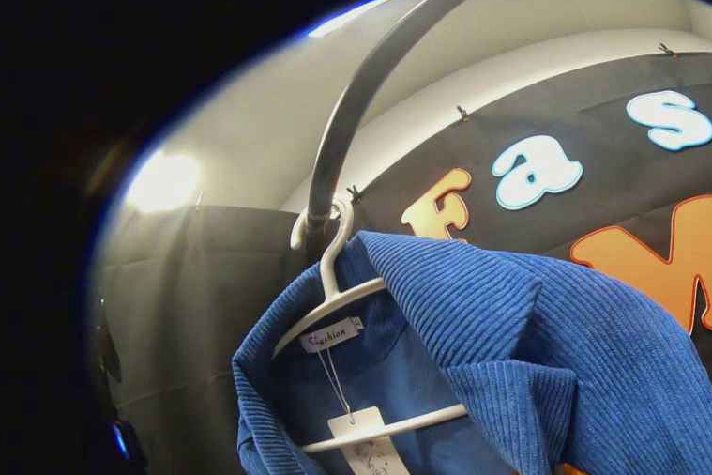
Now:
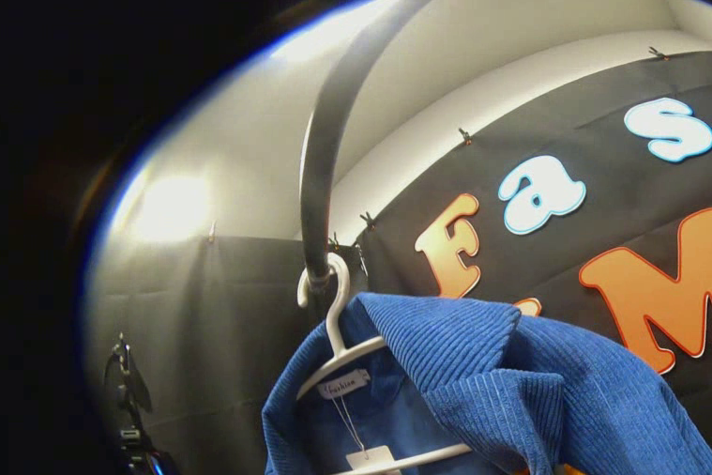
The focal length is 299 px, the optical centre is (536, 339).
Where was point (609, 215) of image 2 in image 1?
[604, 195]
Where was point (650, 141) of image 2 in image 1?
[650, 129]
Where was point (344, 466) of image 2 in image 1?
[325, 433]
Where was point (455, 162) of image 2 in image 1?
[450, 139]
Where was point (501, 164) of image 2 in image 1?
[497, 142]
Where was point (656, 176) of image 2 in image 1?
[653, 162]
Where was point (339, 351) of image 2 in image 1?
[330, 295]
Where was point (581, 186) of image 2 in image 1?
[577, 166]
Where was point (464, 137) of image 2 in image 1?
[462, 115]
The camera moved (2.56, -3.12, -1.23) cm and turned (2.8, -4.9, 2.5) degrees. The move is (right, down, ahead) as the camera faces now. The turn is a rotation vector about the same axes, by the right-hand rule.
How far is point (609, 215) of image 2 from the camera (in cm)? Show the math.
Same point in image 1: (604, 195)
Lens distortion: too large to triangulate
Estimated depth ≈ 64.6 cm
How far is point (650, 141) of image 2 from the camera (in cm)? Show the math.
Same point in image 1: (650, 129)
Lens distortion: too large to triangulate
Estimated depth ≈ 56.1 cm
